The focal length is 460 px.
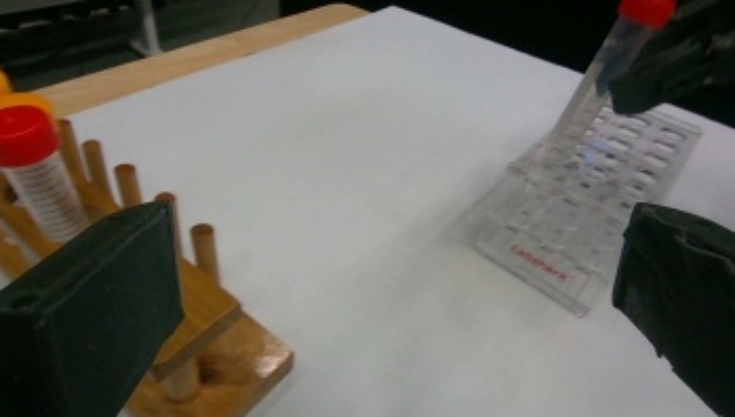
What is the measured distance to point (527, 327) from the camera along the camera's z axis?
272 millimetres

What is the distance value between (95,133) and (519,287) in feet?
1.113

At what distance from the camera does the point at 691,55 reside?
212 mm

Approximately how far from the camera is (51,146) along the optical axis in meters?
0.146

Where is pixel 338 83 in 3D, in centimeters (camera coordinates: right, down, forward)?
(-3.1, -13.0, 47.3)

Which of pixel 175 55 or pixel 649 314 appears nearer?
pixel 649 314

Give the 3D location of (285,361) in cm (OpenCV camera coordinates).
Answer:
(-4.0, 7.4, 22.2)

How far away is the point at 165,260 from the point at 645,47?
0.819 ft

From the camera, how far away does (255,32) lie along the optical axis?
1.944 feet

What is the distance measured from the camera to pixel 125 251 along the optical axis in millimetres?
70

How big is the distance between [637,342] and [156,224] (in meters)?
0.287

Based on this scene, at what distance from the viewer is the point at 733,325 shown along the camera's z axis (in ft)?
0.218

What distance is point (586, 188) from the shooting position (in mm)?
264

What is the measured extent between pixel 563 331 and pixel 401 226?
12.1 centimetres

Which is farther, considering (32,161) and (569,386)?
(569,386)

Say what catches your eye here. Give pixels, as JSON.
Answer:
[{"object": "clear acrylic rack", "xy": [582, 211]}]

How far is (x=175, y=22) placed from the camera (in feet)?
6.732

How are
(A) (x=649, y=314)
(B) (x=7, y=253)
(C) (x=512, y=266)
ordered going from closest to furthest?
1. (A) (x=649, y=314)
2. (B) (x=7, y=253)
3. (C) (x=512, y=266)
